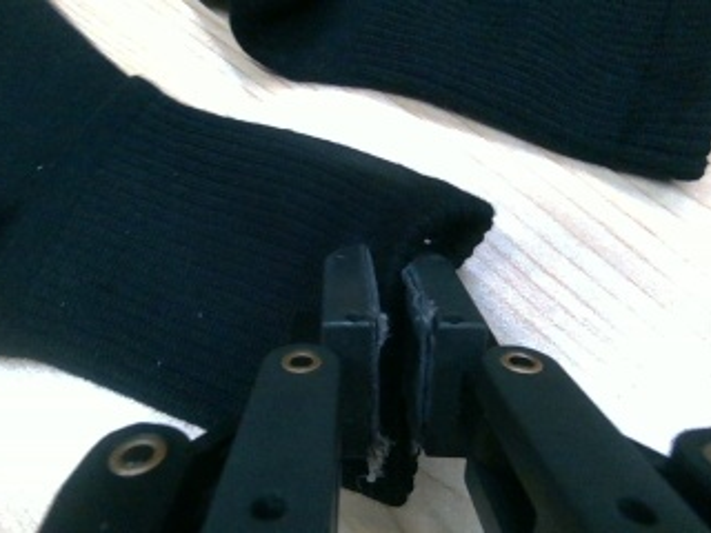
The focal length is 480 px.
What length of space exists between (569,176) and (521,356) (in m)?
0.074

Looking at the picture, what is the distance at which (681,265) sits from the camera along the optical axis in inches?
4.72

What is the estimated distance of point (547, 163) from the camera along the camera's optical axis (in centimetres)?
13.1

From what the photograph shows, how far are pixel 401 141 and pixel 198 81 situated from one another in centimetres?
6.3

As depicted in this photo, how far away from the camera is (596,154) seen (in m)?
0.130

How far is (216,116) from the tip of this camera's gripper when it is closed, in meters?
0.059

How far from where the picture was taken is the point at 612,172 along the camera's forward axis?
129 millimetres

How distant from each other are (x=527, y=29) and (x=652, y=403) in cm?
10.6

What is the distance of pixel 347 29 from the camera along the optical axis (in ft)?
0.474

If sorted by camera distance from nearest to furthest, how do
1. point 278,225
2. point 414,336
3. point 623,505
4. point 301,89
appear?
point 623,505
point 414,336
point 278,225
point 301,89

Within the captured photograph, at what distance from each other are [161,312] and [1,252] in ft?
0.139

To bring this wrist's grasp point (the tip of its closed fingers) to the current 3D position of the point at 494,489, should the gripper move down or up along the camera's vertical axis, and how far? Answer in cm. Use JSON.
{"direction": "down", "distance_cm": 2.5}

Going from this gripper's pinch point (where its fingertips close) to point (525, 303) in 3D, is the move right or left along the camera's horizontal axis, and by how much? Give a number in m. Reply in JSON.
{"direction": "right", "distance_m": 0.036}

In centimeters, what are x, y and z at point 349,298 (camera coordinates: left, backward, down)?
(0.1, -8.0, 0.5)

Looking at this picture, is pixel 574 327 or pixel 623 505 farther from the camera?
pixel 574 327

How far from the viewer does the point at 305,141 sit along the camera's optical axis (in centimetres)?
11.3

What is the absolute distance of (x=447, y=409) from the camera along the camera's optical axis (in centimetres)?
7.7

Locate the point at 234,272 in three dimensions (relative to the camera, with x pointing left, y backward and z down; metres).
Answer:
(0.025, -0.099, 0.001)

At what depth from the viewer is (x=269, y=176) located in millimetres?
108

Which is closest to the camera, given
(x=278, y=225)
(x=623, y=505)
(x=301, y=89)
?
(x=623, y=505)

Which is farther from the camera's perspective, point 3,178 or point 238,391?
point 3,178

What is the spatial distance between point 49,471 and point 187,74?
0.111m

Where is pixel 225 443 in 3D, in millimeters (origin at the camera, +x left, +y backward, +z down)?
(18, -66, 25)

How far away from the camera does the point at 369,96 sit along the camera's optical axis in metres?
0.139

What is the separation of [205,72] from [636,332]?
135 mm

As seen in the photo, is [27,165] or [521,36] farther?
[521,36]

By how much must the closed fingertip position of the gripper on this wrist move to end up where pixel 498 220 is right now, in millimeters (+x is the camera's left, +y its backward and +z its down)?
(-32, -12, -18)
